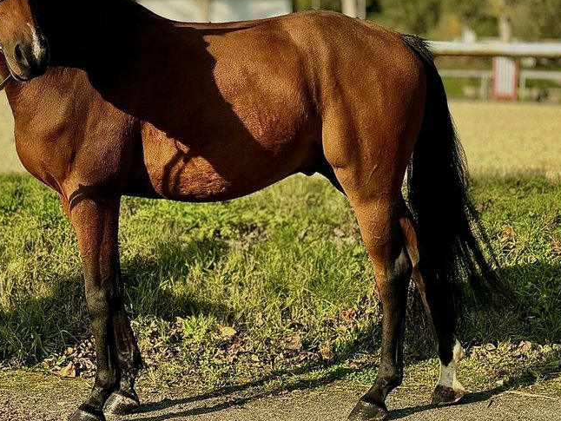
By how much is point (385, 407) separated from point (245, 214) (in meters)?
2.38

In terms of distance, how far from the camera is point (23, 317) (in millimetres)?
5227

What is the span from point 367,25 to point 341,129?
527mm

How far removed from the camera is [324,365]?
5.11 m

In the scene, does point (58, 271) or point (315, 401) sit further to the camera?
point (58, 271)

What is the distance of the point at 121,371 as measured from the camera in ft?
14.1

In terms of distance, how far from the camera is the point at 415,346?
5302mm

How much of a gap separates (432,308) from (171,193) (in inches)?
53.4

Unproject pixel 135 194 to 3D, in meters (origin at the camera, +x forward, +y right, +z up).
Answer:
(4.18, -0.61, 0.07)

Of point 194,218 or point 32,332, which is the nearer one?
point 32,332

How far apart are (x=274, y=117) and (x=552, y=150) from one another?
279 inches

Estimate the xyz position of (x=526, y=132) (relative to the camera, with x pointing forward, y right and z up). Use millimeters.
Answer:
(13804, 3332, 1073)

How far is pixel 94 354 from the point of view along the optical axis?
508 cm

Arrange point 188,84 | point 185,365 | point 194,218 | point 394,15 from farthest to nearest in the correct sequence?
point 394,15 → point 194,218 → point 185,365 → point 188,84

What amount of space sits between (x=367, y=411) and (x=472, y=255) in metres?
1.04

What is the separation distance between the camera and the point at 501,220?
638 centimetres

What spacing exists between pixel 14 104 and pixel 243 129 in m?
0.95

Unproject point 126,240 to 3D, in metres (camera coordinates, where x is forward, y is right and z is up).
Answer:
(5.94, -0.93, -0.18)

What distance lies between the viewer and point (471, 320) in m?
5.49

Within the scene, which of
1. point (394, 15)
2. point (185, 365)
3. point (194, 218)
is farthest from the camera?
point (394, 15)

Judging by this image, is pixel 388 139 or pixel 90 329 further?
pixel 90 329

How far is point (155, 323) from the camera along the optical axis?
17.3 ft

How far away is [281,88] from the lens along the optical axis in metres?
4.10
